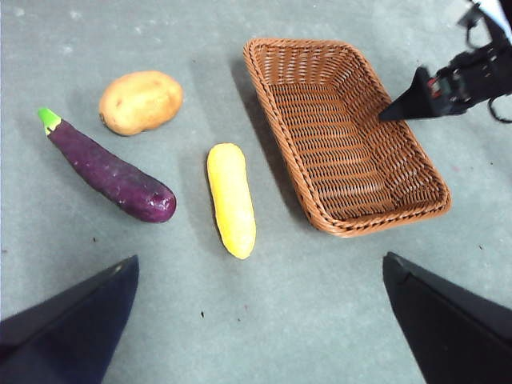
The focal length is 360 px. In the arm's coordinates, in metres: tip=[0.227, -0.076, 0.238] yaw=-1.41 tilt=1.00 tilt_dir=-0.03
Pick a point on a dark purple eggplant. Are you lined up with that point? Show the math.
Dark purple eggplant: pixel (108, 169)
Spot straight below the gripper: (186, 372)
Error right in the image ≈ -0.100 m
Error up in the image ≈ 0.166 m
Image right, in the arm's axes = (cos(yaw), sin(yaw)) = (cos(-1.41), sin(-1.41)) = (0.160, -0.987)
Image up, in the arm's axes = (-sin(yaw), cos(yaw)) = (0.987, 0.160)
Move = error right × image right + error up × image up = -0.100 × (0.160, -0.987) + 0.166 × (0.987, 0.160) = (0.148, 0.125) m
Goal = tip + move = (0.227, -0.076) + (0.148, 0.125) = (0.375, 0.049) m
Distance to move = √(0.148² + 0.125²) = 0.194 m
Lined up (within 0.02 m)? 0.194 ≥ 0.02, so no
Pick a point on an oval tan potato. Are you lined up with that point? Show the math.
Oval tan potato: pixel (140, 101)
Spot straight below the gripper: (186, 372)
Error right in the image ≈ -0.085 m
Error up in the image ≈ 0.248 m
Image right, in the arm's axes = (cos(yaw), sin(yaw)) = (cos(-1.41), sin(-1.41)) = (0.160, -0.987)
Image up, in the arm's axes = (-sin(yaw), cos(yaw)) = (0.987, 0.160)
Move = error right × image right + error up × image up = -0.085 × (0.160, -0.987) + 0.248 × (0.987, 0.160) = (0.231, 0.124) m
Goal = tip + move = (0.227, -0.076) + (0.231, 0.124) = (0.458, 0.048) m
Distance to move = √(0.231² + 0.124²) = 0.262 m
Lined up (within 0.02 m)? 0.262 ≥ 0.02, so no
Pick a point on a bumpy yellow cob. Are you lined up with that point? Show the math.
Bumpy yellow cob: pixel (231, 199)
Spot straight below the gripper: (186, 372)
Error right in the image ≈ 0.022 m
Error up in the image ≈ 0.156 m
Image right, in the arm's axes = (cos(yaw), sin(yaw)) = (cos(-1.41), sin(-1.41)) = (0.160, -0.987)
Image up, in the arm's axes = (-sin(yaw), cos(yaw)) = (0.987, 0.160)
Move = error right × image right + error up × image up = 0.022 × (0.160, -0.987) + 0.156 × (0.987, 0.160) = (0.157, 0.003) m
Goal = tip + move = (0.227, -0.076) + (0.157, 0.003) = (0.384, -0.073) m
Distance to move = √(0.157² + 0.003²) = 0.157 m
Lined up (within 0.02 m)? 0.157 ≥ 0.02, so no
